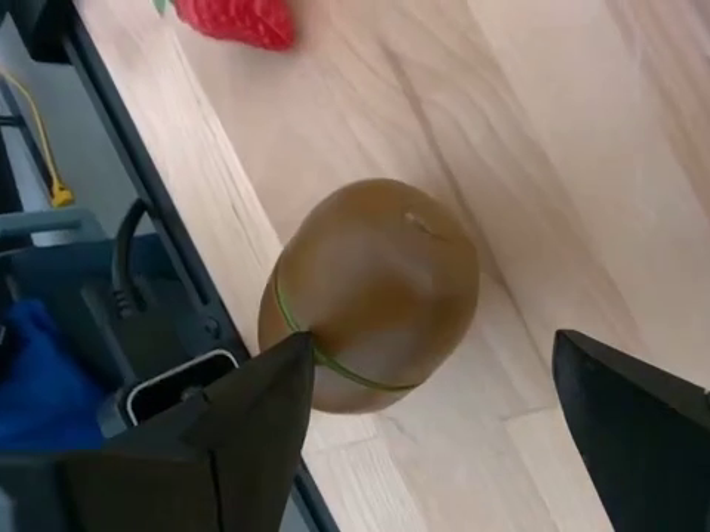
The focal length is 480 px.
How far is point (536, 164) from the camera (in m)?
0.122
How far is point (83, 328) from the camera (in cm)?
68.9
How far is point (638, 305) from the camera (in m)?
0.117
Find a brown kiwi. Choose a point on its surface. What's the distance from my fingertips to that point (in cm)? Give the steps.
Where the fingertips would meet: at (432, 350), depth ≈ 10.9 cm
Brown kiwi: at (370, 293), depth ≈ 10.7 cm
Forward = object depth - fingertip depth = 10.7 - 10.9 = -0.2 cm
Right of the fingertips ≈ -1.4 cm
Down from the fingertips ≈ -1.3 cm
Straight-line distance = √(forward² + right² + down²) = √((-0.2)² + (-1.4)² + (-1.3)²) = 1.9 cm
